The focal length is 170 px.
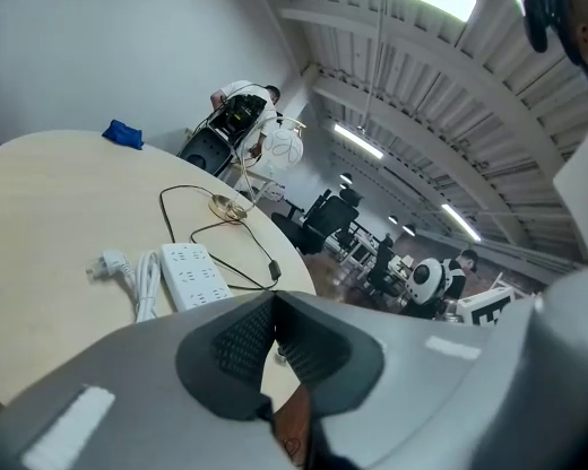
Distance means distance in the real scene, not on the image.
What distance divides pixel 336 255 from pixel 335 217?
226.2 centimetres

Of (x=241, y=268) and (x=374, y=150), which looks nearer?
(x=241, y=268)

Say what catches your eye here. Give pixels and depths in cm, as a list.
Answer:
- strip (191, 275): 23.6 cm

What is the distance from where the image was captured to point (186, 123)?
1416 mm

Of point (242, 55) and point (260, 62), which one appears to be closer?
point (242, 55)

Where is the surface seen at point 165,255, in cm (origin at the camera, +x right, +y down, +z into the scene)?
(-19.5, 3.8, 22.2)

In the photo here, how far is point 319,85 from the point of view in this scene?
224.2cm

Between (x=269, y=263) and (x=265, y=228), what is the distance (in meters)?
0.227

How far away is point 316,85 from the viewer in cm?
225.8

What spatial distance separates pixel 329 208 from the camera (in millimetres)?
1715

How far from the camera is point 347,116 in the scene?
9.934 ft

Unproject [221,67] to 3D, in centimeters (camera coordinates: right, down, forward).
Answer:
(-75.2, -177.2, 119.5)

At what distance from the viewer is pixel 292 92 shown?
7.085 ft

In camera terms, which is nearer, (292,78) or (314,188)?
(292,78)

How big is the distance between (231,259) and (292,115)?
2977 mm

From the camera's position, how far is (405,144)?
2.743 m

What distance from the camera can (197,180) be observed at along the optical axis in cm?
61.7

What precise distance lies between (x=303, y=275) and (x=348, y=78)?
306.9cm
